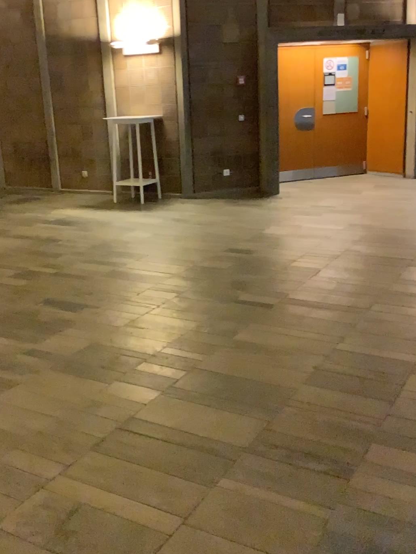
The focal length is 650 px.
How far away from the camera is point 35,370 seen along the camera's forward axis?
11.8ft

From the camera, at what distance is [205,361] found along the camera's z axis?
368cm

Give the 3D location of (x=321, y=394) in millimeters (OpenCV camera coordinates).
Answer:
(558, 583, 3257)

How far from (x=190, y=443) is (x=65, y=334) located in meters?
1.57

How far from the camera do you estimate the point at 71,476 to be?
8.58ft

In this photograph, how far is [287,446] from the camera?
9.20 ft

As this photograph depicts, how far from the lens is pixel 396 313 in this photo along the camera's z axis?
4.29m

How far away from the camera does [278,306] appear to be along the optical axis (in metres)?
4.50

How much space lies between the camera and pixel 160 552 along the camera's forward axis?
86.6 inches

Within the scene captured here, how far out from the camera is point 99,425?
3.00 m

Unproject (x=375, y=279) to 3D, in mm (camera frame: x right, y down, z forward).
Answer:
(1267, 18, 4950)

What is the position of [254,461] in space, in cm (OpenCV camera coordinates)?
(19, 76, 270)

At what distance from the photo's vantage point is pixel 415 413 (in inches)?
120

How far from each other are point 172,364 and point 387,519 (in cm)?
159
